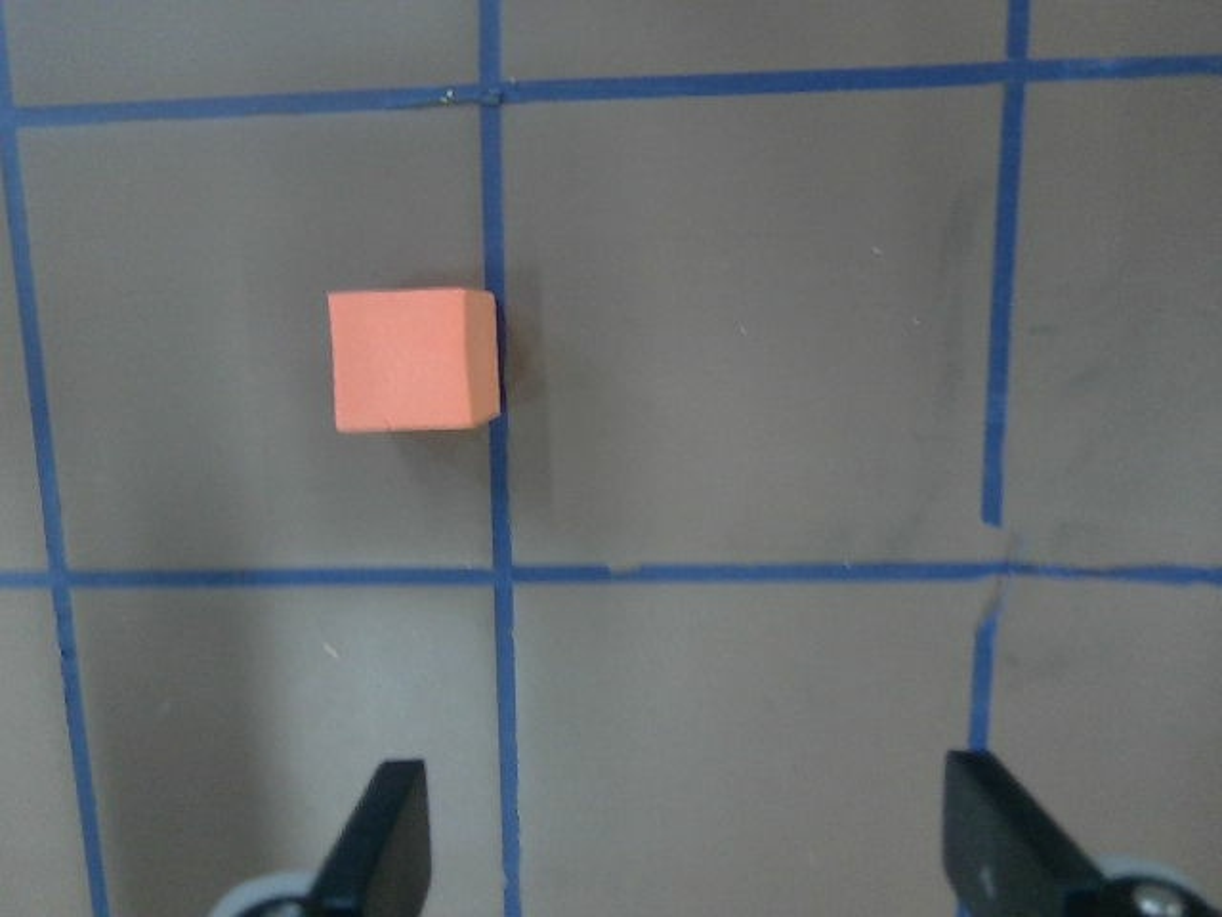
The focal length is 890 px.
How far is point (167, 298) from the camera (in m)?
0.44
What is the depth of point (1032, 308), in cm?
41.4
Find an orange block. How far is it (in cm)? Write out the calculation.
Position in the image: (413, 352)
Endpoints: (334, 362), (495, 357)
Size in pixels = sqrt((495 - 334)^2 + (362 - 357)^2) = 161 px
Actual size ≈ 7.2 cm
Distance = focal length * actual size / size in pixels = 890 * 7.2 / 161 = 39.8 cm
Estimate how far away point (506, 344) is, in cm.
43.2
